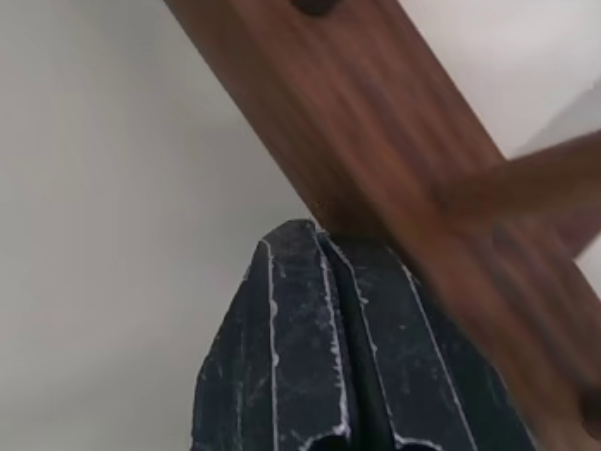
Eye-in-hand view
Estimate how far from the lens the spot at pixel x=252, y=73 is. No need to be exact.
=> I'd say 0.09 meters.
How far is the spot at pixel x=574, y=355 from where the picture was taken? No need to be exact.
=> Depth: 0.10 meters.
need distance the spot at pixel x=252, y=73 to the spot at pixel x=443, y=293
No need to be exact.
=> Straight line: 0.04 meters.
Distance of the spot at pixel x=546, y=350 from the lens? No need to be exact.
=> Estimated at 0.10 meters.
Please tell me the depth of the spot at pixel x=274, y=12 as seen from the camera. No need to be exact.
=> Around 0.09 meters.
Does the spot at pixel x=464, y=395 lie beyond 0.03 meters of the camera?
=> yep
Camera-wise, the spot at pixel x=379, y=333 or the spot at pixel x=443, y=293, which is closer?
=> The spot at pixel x=379, y=333, it seems.
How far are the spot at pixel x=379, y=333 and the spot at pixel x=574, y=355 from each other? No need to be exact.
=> About 0.05 meters, straight-line.
